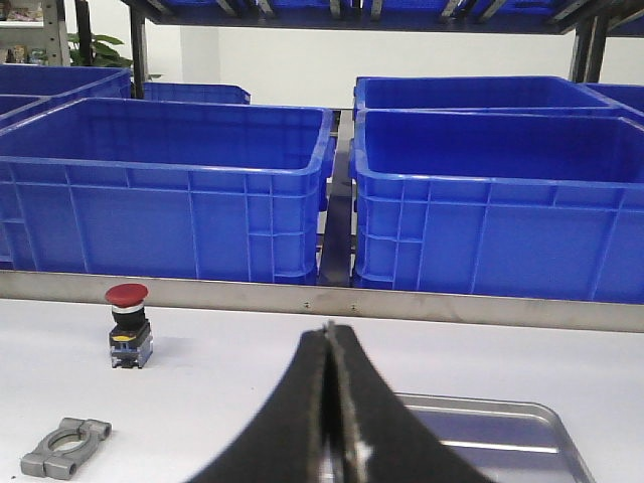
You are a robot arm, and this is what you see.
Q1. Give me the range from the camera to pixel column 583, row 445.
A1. 0.403 meters.

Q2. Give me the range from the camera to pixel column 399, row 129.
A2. 0.803 meters.

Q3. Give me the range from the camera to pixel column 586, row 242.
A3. 0.544 meters.

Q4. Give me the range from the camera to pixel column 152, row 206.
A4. 0.570 meters.

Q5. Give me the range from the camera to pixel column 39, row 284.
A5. 0.617 meters.

